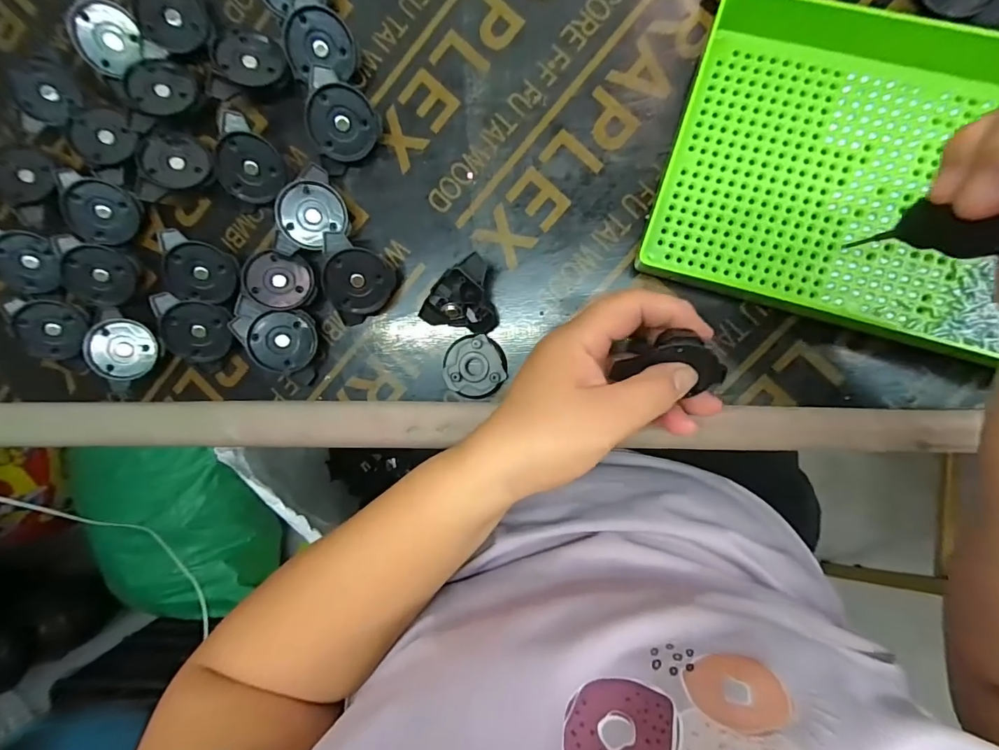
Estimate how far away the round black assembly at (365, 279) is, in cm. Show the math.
Endpoints: (341, 235), (342, 320)
Actual size ≈ 5.6 cm
Apparent size = sqrt((342 - 341)^2 + (320 - 235)^2) = 85 px
Focal length ≈ 440 px
Depth = focal length * actual size / apparent size = 440 * 5.6 / 85 = 29.0 cm
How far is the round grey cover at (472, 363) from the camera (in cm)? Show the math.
Endpoints: (442, 367), (507, 367)
Actual size ≈ 4.3 cm
Apparent size = 507 - 442 = 65 px
Depth = focal length * actual size / apparent size = 440 * 4.3 / 65 = 29.1 cm
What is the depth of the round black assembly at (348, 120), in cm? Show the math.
Endpoints: (333, 70), (333, 160)
Actual size ≈ 5.8 cm
Apparent size = 160 - 70 = 90 px
Depth = focal length * actual size / apparent size = 440 * 5.8 / 90 = 28.4 cm
